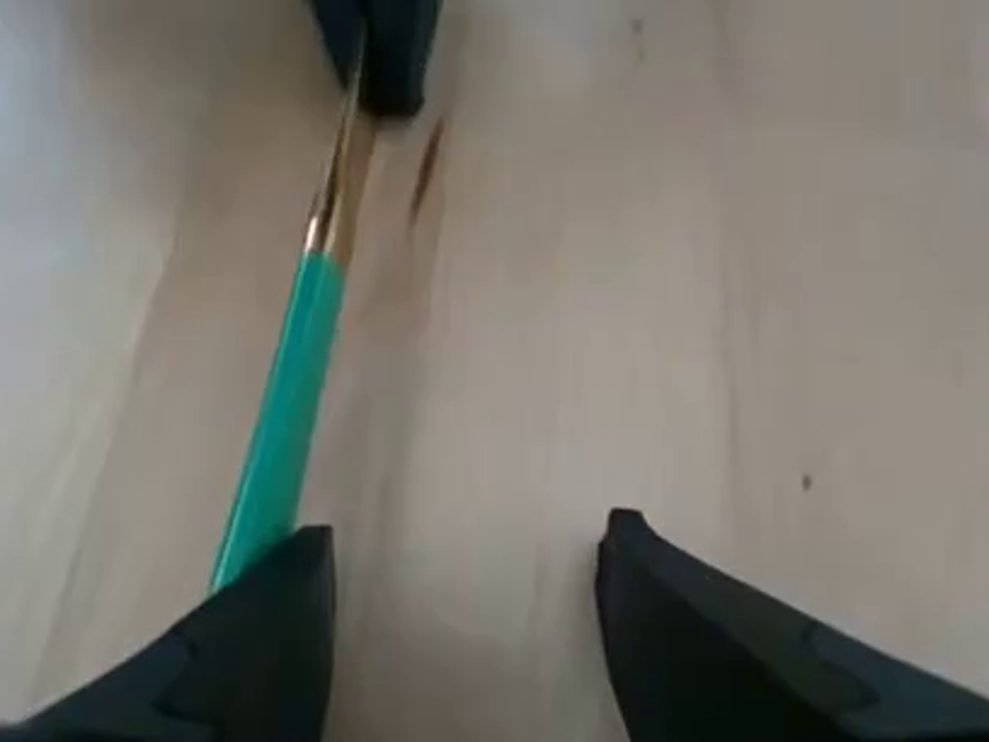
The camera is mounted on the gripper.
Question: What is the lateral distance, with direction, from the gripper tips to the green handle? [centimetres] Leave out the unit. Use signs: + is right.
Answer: -2.7

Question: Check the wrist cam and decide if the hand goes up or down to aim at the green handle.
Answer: up

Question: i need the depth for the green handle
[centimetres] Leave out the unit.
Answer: 10.0

